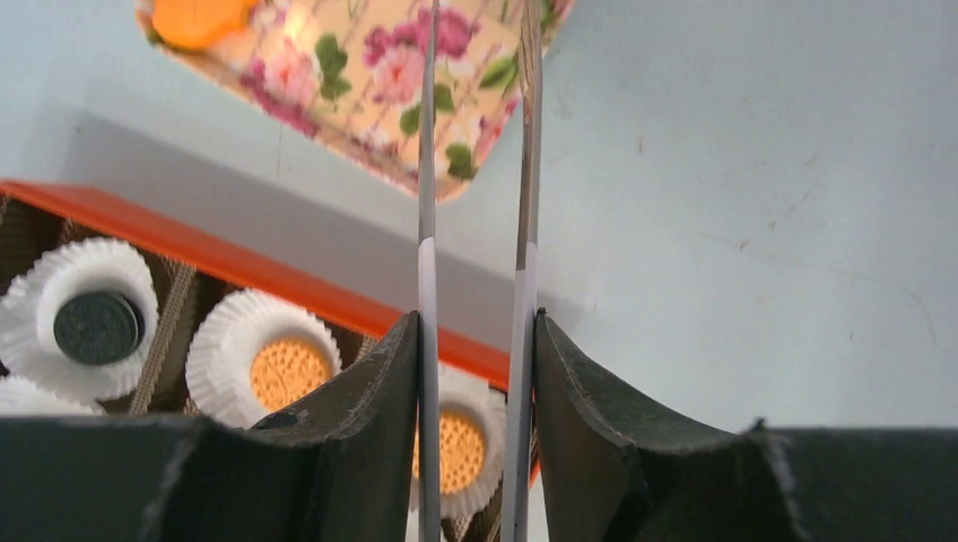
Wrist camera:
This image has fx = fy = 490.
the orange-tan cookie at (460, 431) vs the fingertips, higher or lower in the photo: lower
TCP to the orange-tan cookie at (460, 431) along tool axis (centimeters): 2.7
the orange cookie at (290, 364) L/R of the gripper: left
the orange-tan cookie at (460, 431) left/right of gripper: left
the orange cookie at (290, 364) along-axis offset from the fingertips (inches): 2.2
